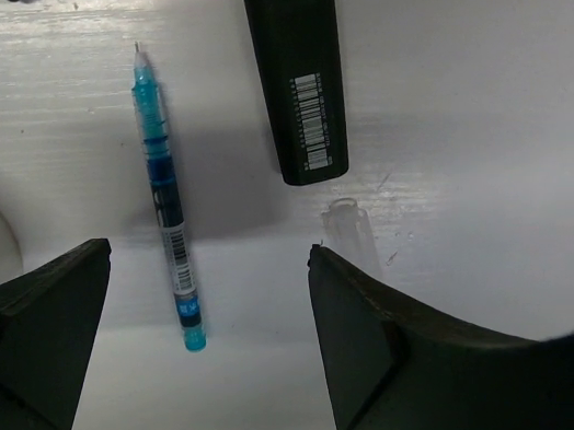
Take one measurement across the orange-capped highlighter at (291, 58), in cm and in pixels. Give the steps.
True span: about 2.6 cm
Edges: (258, 62), (338, 53)
Span in the image = sqrt((338 - 258)^2 + (62 - 53)^2) = 81 px
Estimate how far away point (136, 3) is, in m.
0.137
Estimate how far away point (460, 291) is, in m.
0.186
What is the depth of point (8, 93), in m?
0.145
